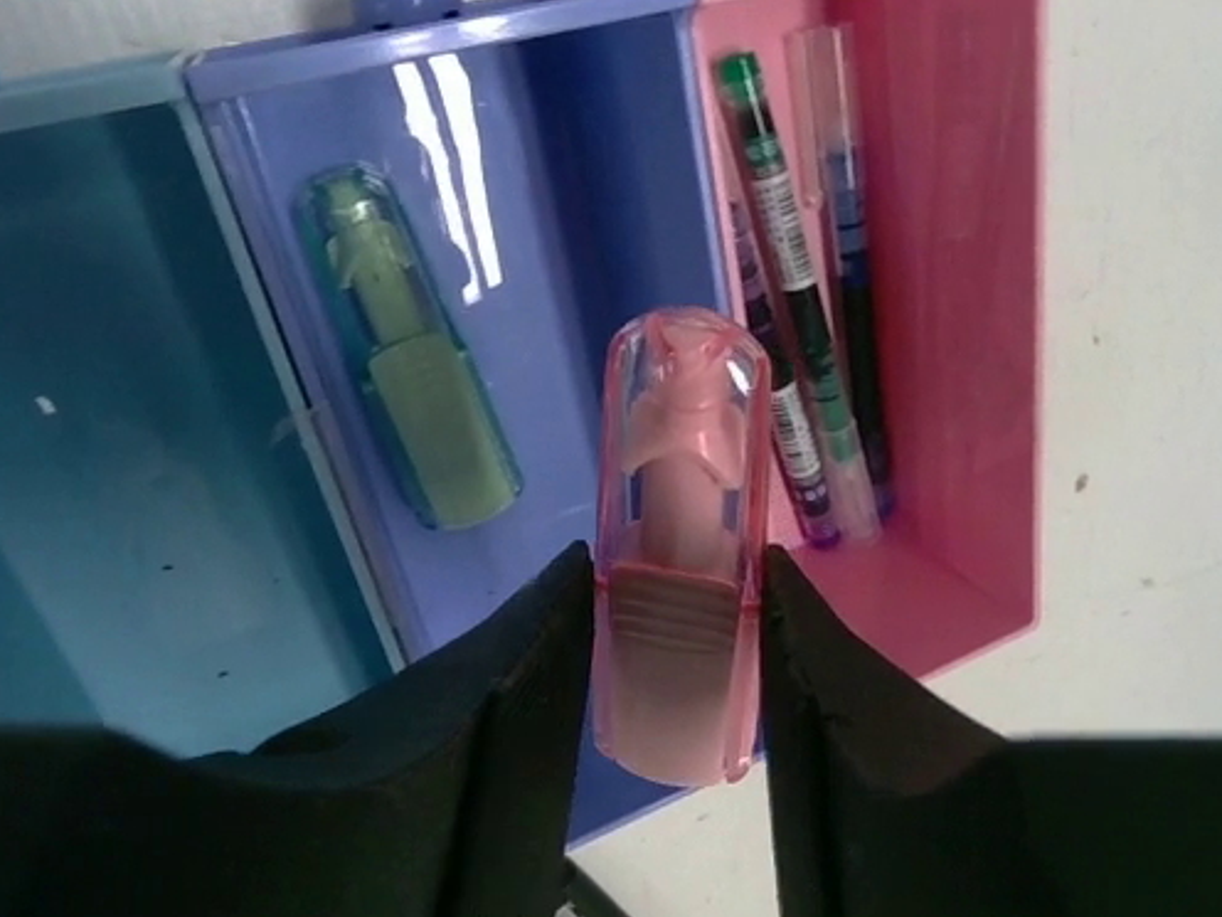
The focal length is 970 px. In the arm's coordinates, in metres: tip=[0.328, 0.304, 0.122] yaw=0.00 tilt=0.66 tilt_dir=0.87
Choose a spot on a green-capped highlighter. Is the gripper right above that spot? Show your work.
Green-capped highlighter: pixel (415, 373)
Where the gripper would land: (674, 563)
Gap right in the image ≈ -0.021 m
Gap up in the image ≈ 0.007 m
Image right, in the arm's axes = (cos(yaw), sin(yaw)) = (cos(0.00), sin(0.00)) = (1.000, 0.000)
Image up, in the arm's axes = (-sin(yaw), cos(yaw)) = (0.000, 1.000)
Move = gap right × image right + gap up × image up = -0.021 × (1.000, 0.000) + 0.007 × (0.000, 1.000) = (-0.021, 0.007) m
New position = tip + move = (0.328, 0.304) + (-0.021, 0.007) = (0.307, 0.311) m
Length of the move = √((-0.021)² + 0.007²) = 0.022 m
Lined up (within 0.02 m)? 0.022 ≥ 0.02, so no
